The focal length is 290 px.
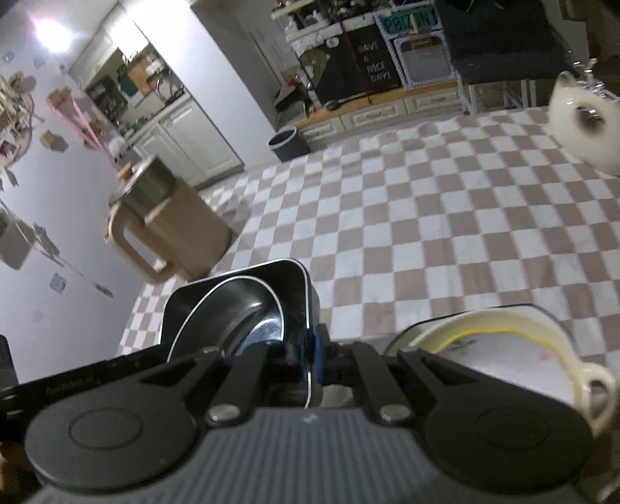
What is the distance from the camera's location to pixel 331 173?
504 millimetres

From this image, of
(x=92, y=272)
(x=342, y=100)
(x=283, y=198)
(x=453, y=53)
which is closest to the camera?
(x=283, y=198)

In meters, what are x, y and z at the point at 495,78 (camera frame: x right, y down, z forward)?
(1.004, -1.009, 1.089)

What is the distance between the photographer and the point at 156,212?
1.331 ft

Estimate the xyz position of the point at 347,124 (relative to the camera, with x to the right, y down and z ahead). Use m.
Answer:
(0.262, -1.014, 1.922)

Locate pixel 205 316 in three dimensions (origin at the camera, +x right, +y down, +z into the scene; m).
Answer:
(-0.074, 0.037, 0.190)

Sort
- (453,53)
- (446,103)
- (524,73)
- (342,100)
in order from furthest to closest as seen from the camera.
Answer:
(342,100) → (446,103) → (453,53) → (524,73)

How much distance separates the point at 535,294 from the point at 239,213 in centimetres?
52.7

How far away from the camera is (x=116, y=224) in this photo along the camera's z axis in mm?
362

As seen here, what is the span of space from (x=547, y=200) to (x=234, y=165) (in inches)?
97.73

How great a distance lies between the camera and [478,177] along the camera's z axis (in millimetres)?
348

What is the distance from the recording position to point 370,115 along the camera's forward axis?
1.824m

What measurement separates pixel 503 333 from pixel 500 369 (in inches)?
1.37

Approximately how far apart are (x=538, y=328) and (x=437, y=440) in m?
0.191

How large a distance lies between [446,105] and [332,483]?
215.6 centimetres

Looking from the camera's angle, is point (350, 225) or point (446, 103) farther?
point (446, 103)

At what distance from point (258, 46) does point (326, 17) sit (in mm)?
738

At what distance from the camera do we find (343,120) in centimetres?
190.0

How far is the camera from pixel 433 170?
397mm

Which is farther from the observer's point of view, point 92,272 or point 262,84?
point 262,84

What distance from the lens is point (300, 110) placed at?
79.82 inches

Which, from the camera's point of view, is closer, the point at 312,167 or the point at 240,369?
the point at 240,369

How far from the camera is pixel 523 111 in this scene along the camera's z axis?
374 millimetres
